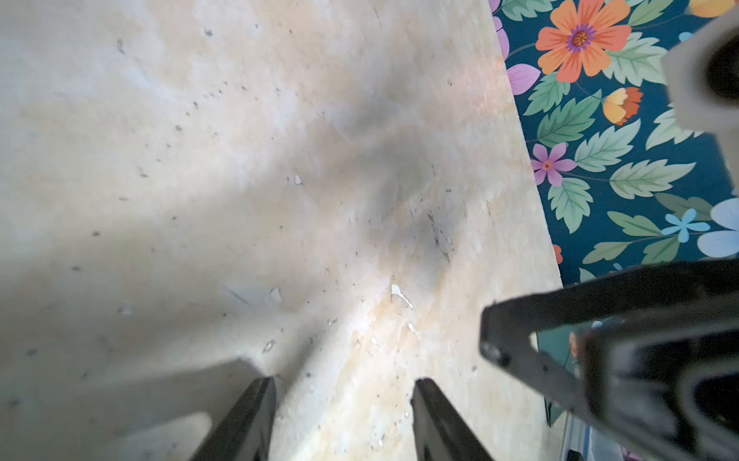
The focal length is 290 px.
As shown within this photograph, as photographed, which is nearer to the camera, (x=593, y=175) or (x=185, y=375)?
(x=185, y=375)

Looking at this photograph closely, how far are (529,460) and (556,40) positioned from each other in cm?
45.8

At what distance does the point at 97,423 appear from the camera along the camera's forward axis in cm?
6.0

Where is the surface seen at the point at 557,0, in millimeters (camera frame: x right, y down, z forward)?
(240, -278, 393)

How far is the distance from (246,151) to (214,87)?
0.067 feet

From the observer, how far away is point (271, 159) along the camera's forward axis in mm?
102

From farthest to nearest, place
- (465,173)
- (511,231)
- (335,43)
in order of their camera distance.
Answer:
(511,231)
(465,173)
(335,43)

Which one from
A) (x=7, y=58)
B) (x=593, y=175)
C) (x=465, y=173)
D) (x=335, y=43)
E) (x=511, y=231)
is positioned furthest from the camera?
(x=593, y=175)

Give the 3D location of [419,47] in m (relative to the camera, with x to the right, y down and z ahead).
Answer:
(0.034, -0.117, 0.201)

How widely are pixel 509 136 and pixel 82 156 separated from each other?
34.2cm

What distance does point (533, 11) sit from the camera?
16.01 inches

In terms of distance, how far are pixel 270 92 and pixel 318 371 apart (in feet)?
0.318

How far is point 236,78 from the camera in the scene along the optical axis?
95mm

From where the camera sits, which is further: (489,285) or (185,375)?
(489,285)

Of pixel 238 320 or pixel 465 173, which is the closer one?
pixel 238 320

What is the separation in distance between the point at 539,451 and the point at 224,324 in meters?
0.304

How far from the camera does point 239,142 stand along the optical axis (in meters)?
0.094

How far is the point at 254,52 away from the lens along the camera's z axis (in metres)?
0.102

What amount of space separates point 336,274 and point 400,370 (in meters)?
0.059

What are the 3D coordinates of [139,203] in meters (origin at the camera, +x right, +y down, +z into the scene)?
(-0.059, -0.007, 0.071)

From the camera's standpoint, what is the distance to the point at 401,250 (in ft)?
0.507

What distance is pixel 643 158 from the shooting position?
16.05 inches

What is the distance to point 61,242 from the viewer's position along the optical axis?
6.0 centimetres
